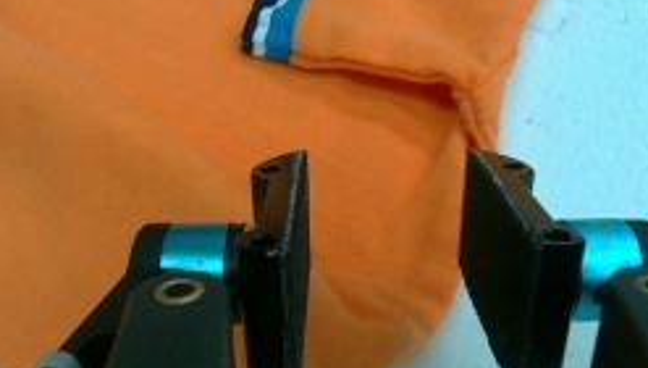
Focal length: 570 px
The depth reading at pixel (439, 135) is 0.164 m.
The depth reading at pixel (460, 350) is 0.129 m.
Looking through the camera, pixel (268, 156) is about 0.164 m away.
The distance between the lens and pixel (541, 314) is 0.081 m.
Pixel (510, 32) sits 0.178 m from the camera.
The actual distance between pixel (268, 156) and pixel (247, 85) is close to 0.028 m.
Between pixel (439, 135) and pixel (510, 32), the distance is 0.044 m.
